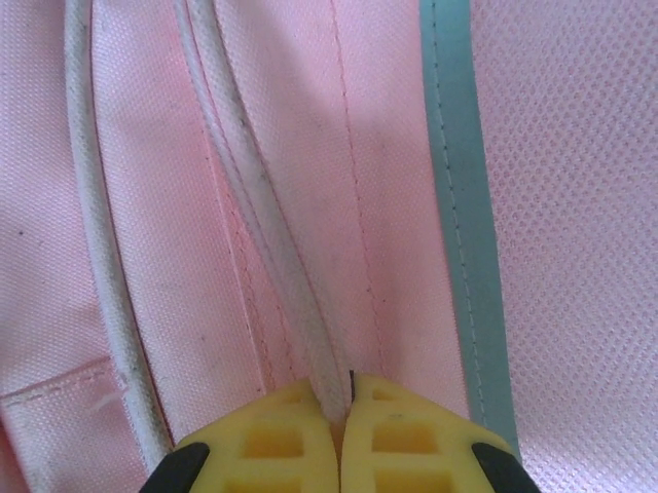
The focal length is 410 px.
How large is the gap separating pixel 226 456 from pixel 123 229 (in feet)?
0.202

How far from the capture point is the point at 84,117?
96 millimetres

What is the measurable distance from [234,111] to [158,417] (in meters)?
0.075

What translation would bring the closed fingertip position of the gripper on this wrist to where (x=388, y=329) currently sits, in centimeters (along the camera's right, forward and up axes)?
(1.3, 0.9, 1.5)

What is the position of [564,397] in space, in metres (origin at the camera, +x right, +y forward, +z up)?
(0.055, 0.094, -0.034)

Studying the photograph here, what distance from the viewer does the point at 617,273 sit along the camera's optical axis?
91mm

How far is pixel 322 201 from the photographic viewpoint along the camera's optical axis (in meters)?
0.095

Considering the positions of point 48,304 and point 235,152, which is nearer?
point 235,152

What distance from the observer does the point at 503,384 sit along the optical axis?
0.097 metres

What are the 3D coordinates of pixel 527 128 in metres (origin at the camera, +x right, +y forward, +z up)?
(0.046, 0.093, 0.028)

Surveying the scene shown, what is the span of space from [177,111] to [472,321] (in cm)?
8.7

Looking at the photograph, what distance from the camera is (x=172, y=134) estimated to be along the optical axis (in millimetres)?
97

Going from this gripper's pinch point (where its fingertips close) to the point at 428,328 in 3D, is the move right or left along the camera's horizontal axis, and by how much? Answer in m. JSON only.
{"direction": "right", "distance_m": 0.022}

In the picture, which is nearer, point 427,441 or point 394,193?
point 427,441

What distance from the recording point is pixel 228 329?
0.097m

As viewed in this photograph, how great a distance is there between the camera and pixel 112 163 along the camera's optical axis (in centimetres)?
9.7

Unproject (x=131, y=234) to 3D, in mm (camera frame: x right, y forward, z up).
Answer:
(-47, 97, 4)

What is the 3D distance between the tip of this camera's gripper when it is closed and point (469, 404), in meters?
0.033

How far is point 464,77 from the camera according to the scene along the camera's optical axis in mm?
96

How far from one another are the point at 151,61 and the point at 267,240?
2.20 inches

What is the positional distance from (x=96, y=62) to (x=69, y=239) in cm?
4.3

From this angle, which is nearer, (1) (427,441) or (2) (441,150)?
(1) (427,441)

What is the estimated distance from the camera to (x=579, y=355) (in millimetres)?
93

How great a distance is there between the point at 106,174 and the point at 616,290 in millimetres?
122
